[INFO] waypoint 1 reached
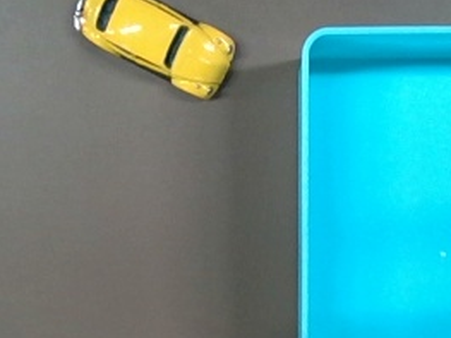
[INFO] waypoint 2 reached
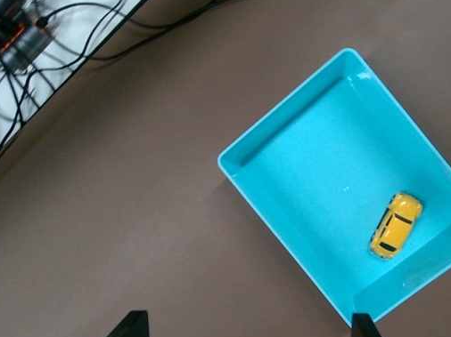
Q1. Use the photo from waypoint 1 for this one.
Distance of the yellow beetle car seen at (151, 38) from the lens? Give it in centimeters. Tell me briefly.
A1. 44.1 centimetres or so.

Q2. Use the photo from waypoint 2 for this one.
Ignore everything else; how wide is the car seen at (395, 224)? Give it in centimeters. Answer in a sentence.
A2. I'd put it at 4.5 centimetres.

